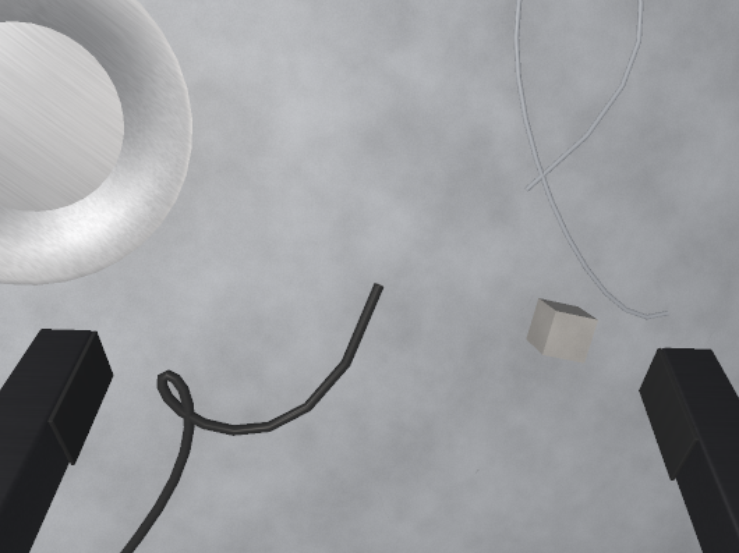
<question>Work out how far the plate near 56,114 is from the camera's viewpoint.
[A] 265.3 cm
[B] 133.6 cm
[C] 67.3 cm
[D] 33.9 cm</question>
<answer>D</answer>
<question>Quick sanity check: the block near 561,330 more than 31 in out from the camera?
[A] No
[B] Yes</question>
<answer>A</answer>
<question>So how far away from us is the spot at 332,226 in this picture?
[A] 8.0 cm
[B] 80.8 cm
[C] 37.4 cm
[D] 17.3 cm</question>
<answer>C</answer>
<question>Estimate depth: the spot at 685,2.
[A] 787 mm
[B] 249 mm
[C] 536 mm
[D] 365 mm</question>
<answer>D</answer>
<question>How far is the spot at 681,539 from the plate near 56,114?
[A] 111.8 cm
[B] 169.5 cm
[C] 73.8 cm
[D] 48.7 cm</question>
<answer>D</answer>
